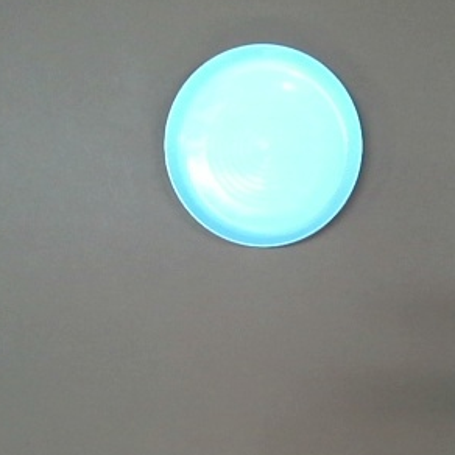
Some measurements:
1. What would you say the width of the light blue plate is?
18.4 cm
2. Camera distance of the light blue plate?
57.1 cm
